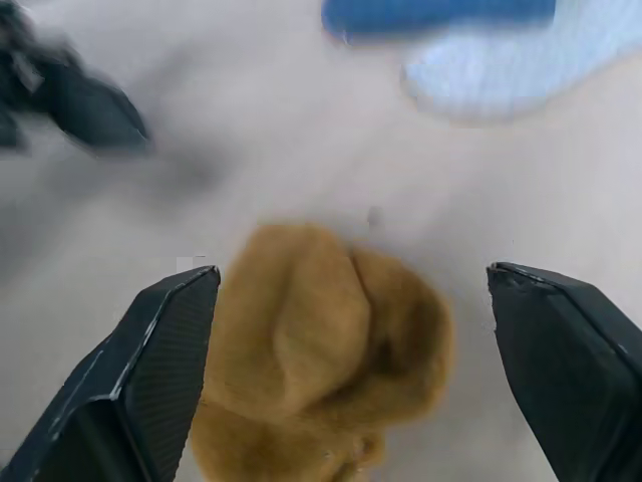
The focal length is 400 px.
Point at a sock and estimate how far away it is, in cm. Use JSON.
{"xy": [346, 17], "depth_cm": 24.8}
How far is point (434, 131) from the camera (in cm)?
20.5
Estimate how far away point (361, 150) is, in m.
0.21
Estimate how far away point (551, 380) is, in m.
0.07
